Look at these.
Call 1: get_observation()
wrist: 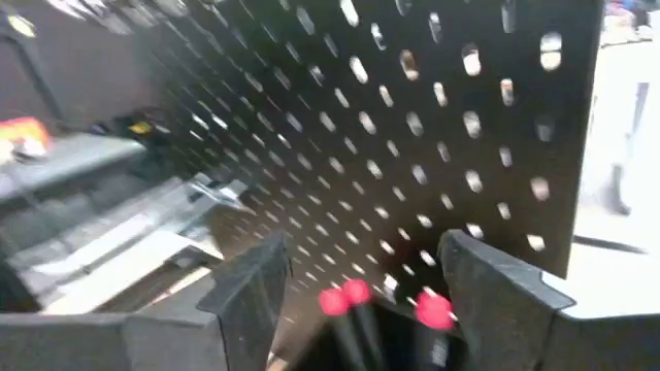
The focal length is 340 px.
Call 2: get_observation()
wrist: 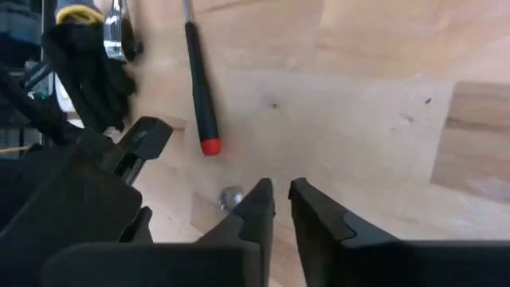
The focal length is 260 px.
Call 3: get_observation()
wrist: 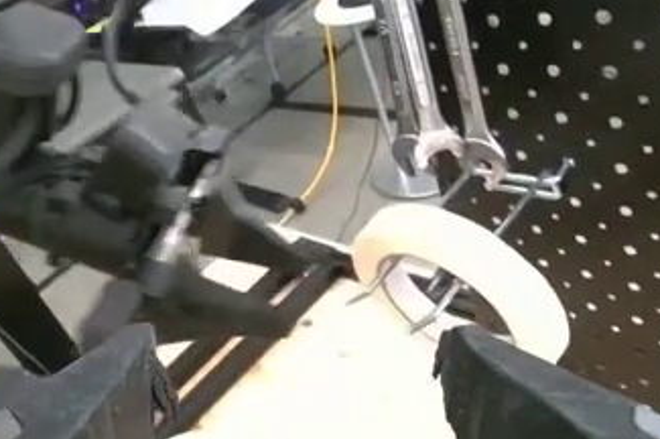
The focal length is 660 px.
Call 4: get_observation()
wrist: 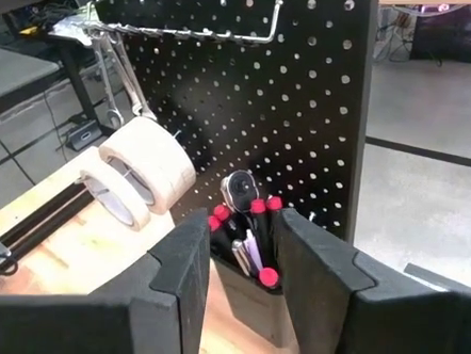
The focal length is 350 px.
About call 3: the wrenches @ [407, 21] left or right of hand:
right
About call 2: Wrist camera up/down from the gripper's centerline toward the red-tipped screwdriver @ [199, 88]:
up
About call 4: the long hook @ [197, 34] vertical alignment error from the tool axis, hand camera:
up 5.5 centimeters
